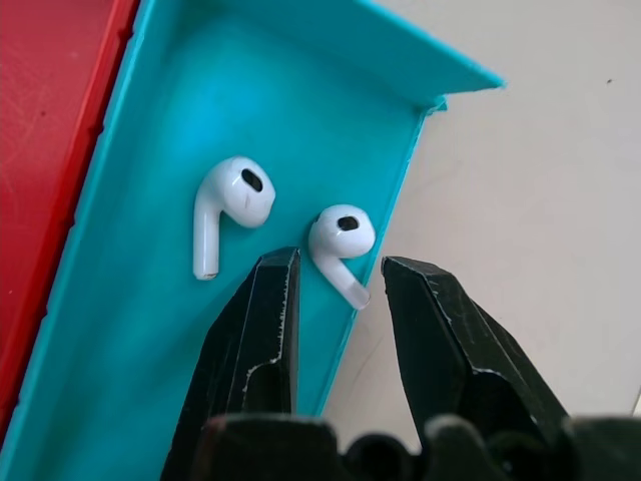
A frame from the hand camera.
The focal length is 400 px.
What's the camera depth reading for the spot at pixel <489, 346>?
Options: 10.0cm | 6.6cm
6.6cm
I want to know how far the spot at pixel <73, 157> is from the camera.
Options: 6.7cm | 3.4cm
6.7cm
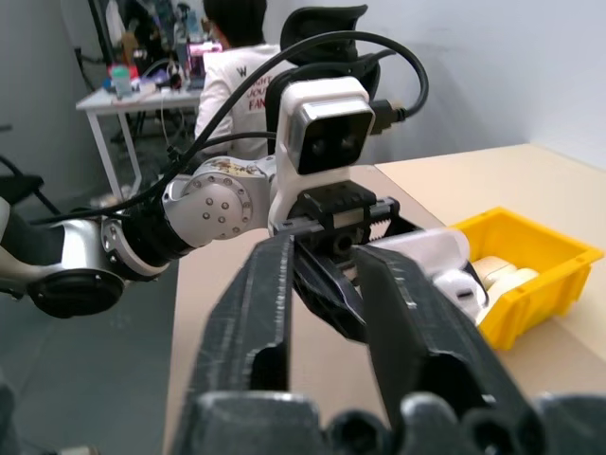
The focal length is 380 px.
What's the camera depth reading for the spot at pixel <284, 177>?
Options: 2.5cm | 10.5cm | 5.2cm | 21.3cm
21.3cm
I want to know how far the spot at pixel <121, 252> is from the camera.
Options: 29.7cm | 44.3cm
29.7cm
